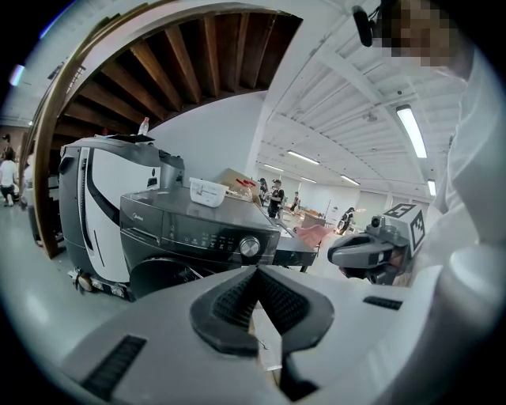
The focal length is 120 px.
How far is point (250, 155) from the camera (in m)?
1.783
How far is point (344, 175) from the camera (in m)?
4.135
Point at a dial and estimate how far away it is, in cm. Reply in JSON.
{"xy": [248, 247], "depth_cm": 36.0}
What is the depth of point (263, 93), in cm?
149.6
